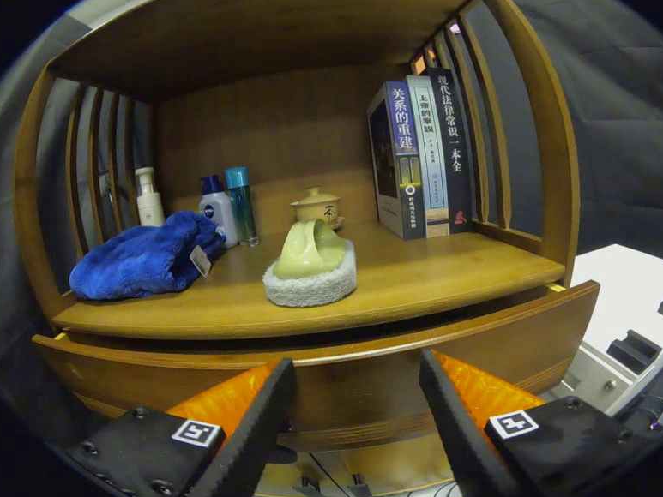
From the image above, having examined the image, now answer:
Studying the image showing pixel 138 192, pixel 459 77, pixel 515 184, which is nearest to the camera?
pixel 459 77

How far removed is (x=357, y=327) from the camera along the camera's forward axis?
194 mm

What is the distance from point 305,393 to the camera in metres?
0.14

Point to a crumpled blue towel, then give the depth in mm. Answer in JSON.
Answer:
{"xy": [142, 259], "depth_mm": 246}

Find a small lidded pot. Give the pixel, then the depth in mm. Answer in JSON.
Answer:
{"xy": [317, 207], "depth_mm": 446}

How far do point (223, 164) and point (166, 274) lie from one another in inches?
13.82

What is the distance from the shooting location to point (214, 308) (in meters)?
0.22

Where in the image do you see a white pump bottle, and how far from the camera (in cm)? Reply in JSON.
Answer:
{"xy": [149, 198], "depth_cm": 42.0}

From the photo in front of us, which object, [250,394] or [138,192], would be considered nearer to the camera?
[250,394]

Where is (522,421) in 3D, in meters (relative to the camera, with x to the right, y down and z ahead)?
(0.057, 0.061, 0.054)

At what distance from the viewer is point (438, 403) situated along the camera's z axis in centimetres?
9.5

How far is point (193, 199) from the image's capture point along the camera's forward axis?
0.53 meters

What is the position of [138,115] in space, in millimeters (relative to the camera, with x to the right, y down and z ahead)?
(-394, -303, 398)

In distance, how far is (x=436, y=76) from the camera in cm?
30.0

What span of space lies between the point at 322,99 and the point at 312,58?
10.4cm

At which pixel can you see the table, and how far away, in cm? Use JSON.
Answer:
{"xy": [414, 280], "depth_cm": 23.0}

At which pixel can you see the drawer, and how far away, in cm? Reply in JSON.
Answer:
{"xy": [346, 385], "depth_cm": 13.5}

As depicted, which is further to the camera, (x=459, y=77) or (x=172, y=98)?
(x=172, y=98)

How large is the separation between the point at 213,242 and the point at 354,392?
33.1 cm

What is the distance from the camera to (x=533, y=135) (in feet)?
2.59

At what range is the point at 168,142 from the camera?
48.8 centimetres

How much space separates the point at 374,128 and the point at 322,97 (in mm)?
154

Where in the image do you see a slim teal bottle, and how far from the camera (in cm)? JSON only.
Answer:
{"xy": [242, 205], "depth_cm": 45.3}
